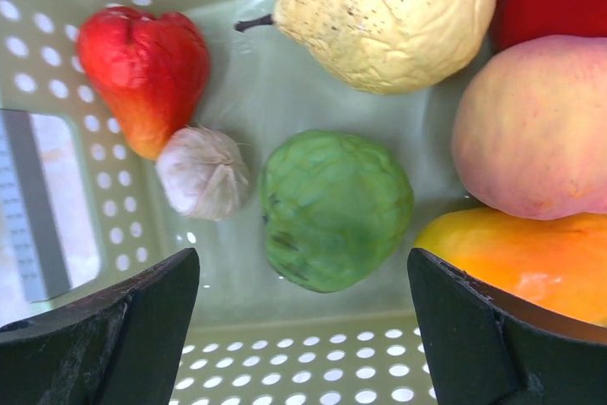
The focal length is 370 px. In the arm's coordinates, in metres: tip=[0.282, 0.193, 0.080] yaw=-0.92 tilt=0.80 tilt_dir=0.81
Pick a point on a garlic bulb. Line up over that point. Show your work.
Garlic bulb: pixel (205, 173)
Where the gripper would land: (309, 247)
Error right in the picture ≈ -0.054 m
Error up in the picture ≈ 0.033 m
Picture right, in the arm's axes = (cos(yaw), sin(yaw)) = (cos(-0.92), sin(-0.92)) = (0.606, -0.796)
Picture up, in the arm's axes = (-sin(yaw), cos(yaw)) = (0.796, 0.606)
Move = error right × picture right + error up × picture up = -0.054 × (0.606, -0.796) + 0.033 × (0.796, 0.606) = (-0.006, 0.063) m
New position = tip + move = (0.282, 0.193) + (-0.006, 0.063) = (0.276, 0.256) m
Distance to move = √((-0.006)² + 0.063²) = 0.063 m
Lined up before the move (within 0.02 m)? 0.063 ≥ 0.02, so no
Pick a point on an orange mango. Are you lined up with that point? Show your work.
Orange mango: pixel (562, 266)
Where the gripper would land: (309, 247)
Error right in the picture ≈ 0.104 m
Error up in the picture ≈ -0.004 m
Picture right, in the arm's axes = (cos(yaw), sin(yaw)) = (cos(-0.92), sin(-0.92)) = (0.606, -0.796)
Picture up, in the arm's axes = (-sin(yaw), cos(yaw)) = (0.796, 0.606)
Move = error right × picture right + error up × picture up = 0.104 × (0.606, -0.796) + (-0.004) × (0.796, 0.606) = (0.060, -0.085) m
New position = tip + move = (0.282, 0.193) + (0.060, -0.085) = (0.342, 0.108) m
Distance to move = √(0.060² + (-0.085)²) = 0.104 m
Lined up (within 0.02 m)? 0.104 ≥ 0.02, so no
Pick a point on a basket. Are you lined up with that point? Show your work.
Basket: pixel (335, 363)
Where the gripper would land: (309, 247)
Error right in the picture ≈ 0.011 m
Error up in the picture ≈ -0.060 m
Picture right, in the arm's axes = (cos(yaw), sin(yaw)) = (cos(-0.92), sin(-0.92)) = (0.606, -0.796)
Picture up, in the arm's axes = (-sin(yaw), cos(yaw)) = (0.796, 0.606)
Move = error right × picture right + error up × picture up = 0.011 × (0.606, -0.796) + (-0.060) × (0.796, 0.606) = (-0.041, -0.045) m
New position = tip + move = (0.282, 0.193) + (-0.041, -0.045) = (0.241, 0.148) m
Distance to move = √((-0.041)² + (-0.045)²) = 0.061 m
Lined up (within 0.02 m)? 0.061 ≥ 0.02, so no
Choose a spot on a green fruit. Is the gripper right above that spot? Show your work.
Green fruit: pixel (335, 207)
Where the gripper would land: (309, 247)
Error right in the picture ≈ 0.011 m
Error up in the picture ≈ 0.018 m
Picture right, in the arm's axes = (cos(yaw), sin(yaw)) = (cos(-0.92), sin(-0.92)) = (0.606, -0.796)
Picture up, in the arm's axes = (-sin(yaw), cos(yaw)) = (0.796, 0.606)
Move = error right × picture right + error up × picture up = 0.011 × (0.606, -0.796) + 0.018 × (0.796, 0.606) = (0.021, 0.002) m
New position = tip + move = (0.282, 0.193) + (0.021, 0.002) = (0.303, 0.195) m
Distance to move = √(0.021² + 0.002²) = 0.021 m
Lined up (within 0.02 m)? 0.021 ≥ 0.02, so no
